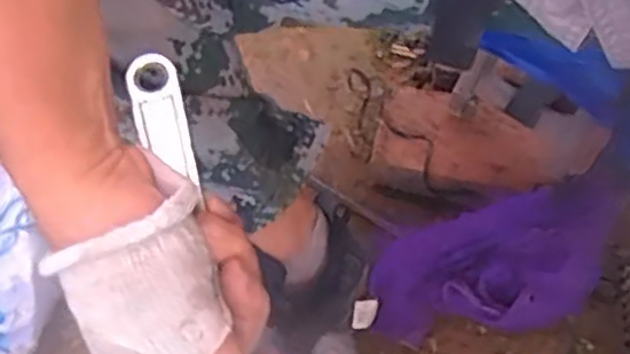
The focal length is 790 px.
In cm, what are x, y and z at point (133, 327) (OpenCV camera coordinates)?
(-7.5, 6.2, 32.6)

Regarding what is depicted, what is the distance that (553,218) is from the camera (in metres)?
0.70

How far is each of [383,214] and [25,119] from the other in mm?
516

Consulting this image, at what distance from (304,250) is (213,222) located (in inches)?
12.65

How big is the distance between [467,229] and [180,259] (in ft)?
1.43

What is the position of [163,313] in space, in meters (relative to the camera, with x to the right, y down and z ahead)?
(-0.063, 0.057, 0.326)

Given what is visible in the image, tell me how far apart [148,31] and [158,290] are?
22.2 cm

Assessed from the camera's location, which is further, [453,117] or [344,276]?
[453,117]

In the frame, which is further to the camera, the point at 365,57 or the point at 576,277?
the point at 365,57

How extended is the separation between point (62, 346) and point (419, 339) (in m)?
0.34

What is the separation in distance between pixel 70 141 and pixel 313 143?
1.128ft

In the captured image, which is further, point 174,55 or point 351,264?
point 351,264

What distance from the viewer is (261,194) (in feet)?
2.04

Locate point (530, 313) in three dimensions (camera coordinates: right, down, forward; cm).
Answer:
(18.7, 11.8, 67.8)

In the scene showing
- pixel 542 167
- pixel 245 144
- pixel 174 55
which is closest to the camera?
pixel 174 55

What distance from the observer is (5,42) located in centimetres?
32.6

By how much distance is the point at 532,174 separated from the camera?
30.10 inches

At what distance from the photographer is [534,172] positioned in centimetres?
76.4

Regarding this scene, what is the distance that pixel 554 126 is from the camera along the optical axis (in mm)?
759

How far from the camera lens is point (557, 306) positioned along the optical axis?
0.68 metres

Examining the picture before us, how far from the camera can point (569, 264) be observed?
2.238ft

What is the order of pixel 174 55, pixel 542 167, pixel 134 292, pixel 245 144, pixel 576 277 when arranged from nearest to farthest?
pixel 134 292 → pixel 174 55 → pixel 245 144 → pixel 576 277 → pixel 542 167

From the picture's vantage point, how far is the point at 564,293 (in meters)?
0.68
